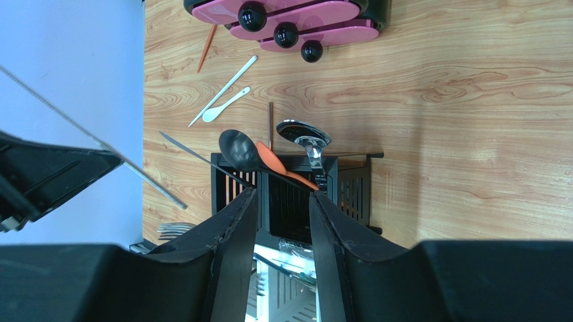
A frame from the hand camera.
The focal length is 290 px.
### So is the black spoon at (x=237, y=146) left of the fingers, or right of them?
left

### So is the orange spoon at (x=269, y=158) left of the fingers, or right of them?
left

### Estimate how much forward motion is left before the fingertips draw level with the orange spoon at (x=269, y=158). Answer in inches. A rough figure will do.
4

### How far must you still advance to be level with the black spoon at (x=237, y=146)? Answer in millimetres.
125

